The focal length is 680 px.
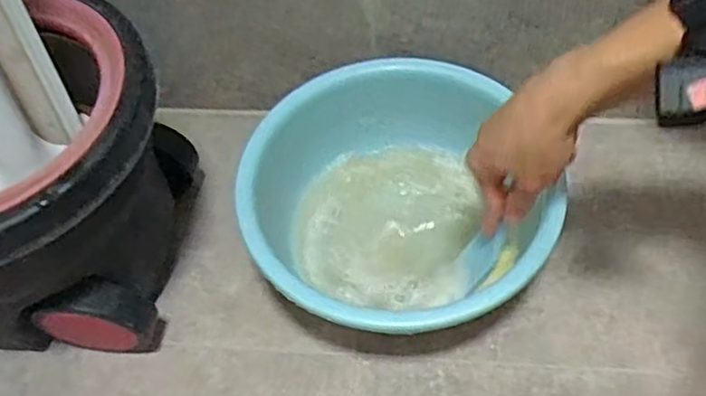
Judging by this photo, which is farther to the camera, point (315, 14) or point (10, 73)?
point (315, 14)

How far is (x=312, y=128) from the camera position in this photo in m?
0.662

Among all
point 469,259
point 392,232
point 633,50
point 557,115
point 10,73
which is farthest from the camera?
point 392,232

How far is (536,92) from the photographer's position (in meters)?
0.447

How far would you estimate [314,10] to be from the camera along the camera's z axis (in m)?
0.650

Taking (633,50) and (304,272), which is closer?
(633,50)

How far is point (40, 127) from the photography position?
0.510 m

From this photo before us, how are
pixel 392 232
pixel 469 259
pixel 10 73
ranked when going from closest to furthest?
pixel 10 73, pixel 469 259, pixel 392 232

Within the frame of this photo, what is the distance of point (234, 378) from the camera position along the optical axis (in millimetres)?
612

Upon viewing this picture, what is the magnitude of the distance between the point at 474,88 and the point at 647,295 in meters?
0.253

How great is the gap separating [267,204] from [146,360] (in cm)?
17.9

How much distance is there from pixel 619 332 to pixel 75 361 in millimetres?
494

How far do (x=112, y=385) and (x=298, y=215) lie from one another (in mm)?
228

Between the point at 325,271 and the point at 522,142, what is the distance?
264mm

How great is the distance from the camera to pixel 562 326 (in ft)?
2.049

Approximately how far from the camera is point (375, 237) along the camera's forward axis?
0.678 metres

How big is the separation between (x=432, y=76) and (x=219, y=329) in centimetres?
31.2

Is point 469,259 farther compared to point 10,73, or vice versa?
point 469,259

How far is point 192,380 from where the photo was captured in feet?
2.003

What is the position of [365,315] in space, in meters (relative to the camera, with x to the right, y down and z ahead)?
(0.009, 0.091, 0.524)

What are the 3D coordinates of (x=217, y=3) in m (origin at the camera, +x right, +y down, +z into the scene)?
(-0.128, -0.185, 0.650)

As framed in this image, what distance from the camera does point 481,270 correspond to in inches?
23.44

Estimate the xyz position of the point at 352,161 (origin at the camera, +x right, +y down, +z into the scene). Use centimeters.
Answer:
(0.0, -3.8, 71.0)
